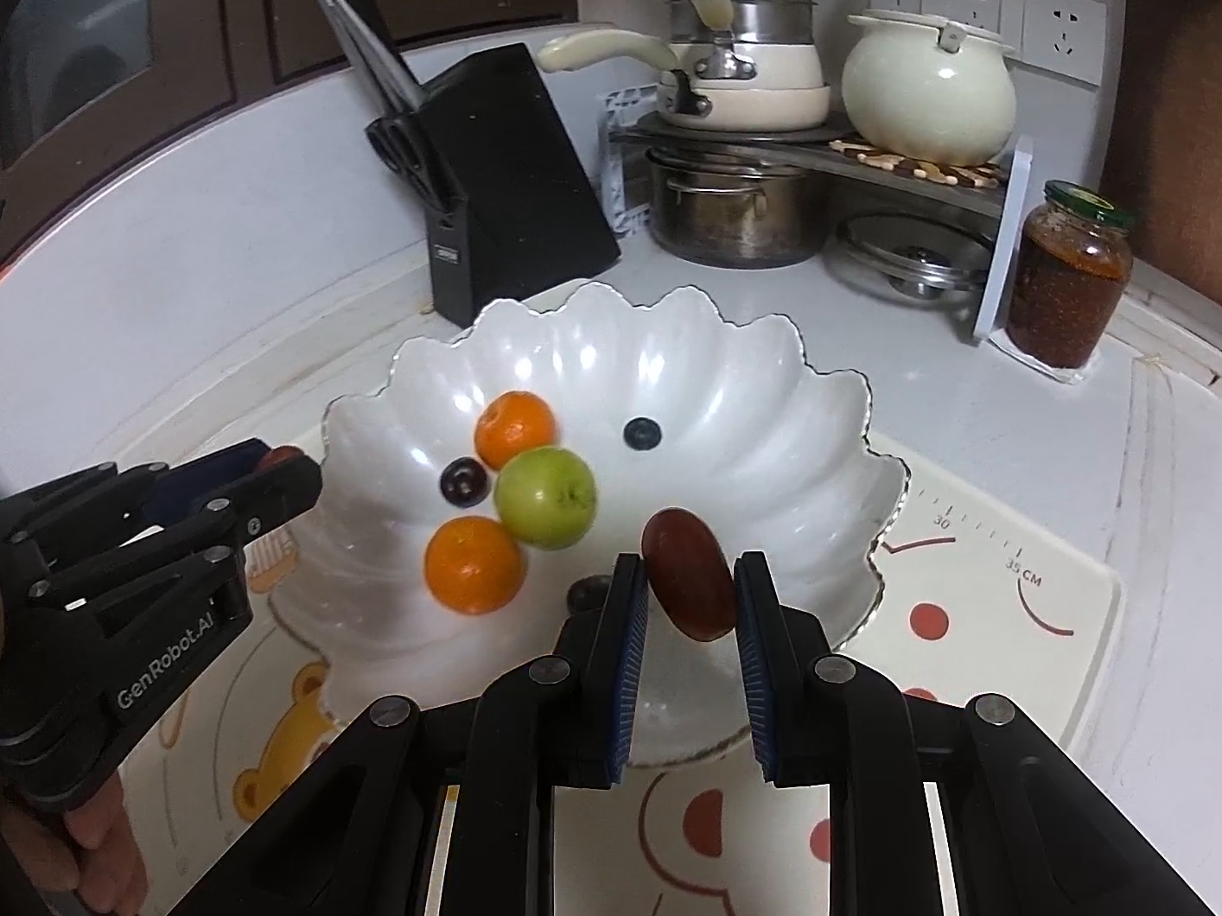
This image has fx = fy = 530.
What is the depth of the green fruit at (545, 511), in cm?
24.4
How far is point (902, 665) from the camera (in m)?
0.21
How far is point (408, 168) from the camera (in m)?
0.34
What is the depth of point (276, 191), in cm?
31.4
